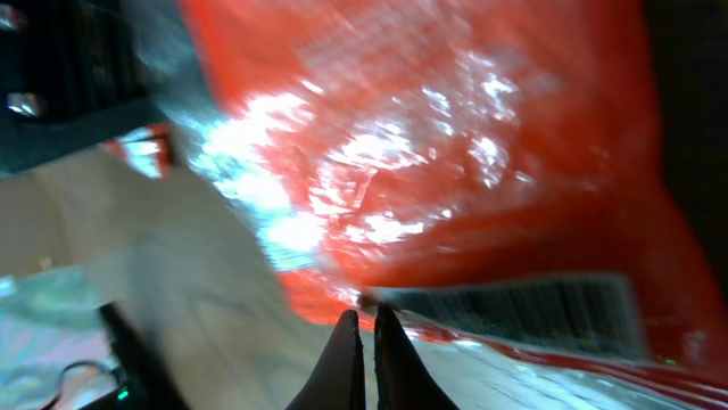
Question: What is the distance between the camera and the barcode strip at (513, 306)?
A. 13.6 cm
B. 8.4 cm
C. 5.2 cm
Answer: B

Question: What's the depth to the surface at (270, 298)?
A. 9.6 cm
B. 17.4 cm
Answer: B

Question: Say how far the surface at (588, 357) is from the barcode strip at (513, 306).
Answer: 1.7 cm.

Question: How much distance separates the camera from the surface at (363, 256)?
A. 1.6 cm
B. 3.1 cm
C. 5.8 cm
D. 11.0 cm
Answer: D

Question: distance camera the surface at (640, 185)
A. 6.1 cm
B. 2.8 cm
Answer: A

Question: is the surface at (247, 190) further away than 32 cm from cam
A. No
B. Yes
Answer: A

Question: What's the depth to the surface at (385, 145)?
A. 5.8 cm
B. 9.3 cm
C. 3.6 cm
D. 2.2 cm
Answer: B

